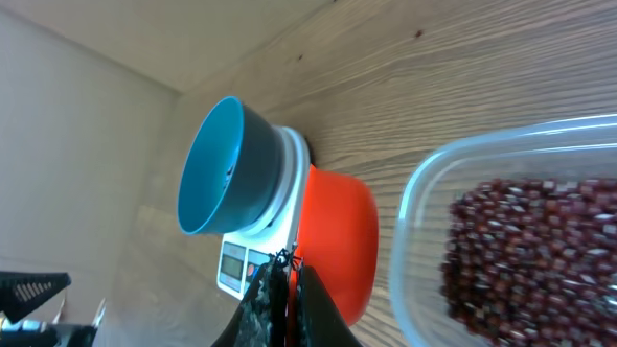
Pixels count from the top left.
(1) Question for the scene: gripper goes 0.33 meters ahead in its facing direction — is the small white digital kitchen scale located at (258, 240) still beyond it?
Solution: no
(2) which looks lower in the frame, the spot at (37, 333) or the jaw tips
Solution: the spot at (37, 333)
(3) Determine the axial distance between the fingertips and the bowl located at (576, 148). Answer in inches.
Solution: about 2.5 inches
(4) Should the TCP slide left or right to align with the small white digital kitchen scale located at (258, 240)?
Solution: left
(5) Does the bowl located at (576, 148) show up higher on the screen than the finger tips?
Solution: yes
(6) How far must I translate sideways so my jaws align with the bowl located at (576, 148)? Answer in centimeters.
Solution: right: 12.2 centimeters
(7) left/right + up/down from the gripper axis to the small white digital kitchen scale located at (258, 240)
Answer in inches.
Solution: left: 1.8 inches, then down: 7.3 inches
